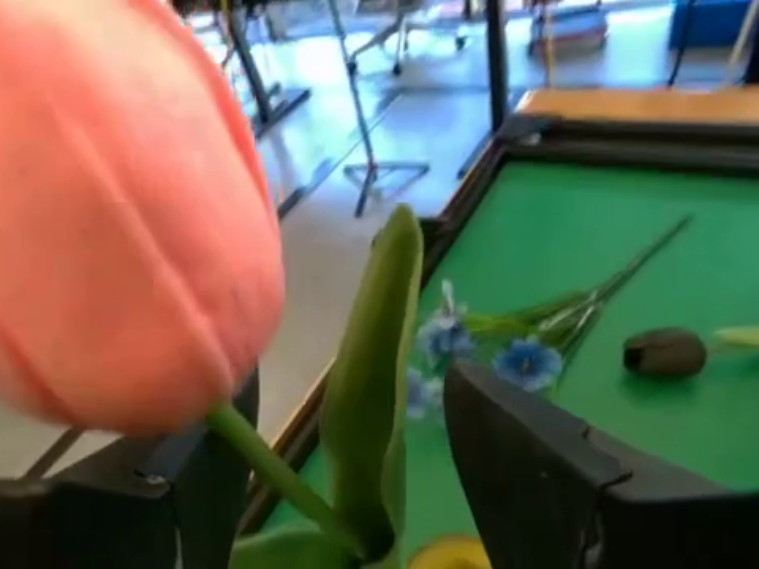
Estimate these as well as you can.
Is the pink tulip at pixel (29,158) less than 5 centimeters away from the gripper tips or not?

No

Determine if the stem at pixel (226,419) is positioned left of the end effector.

Yes

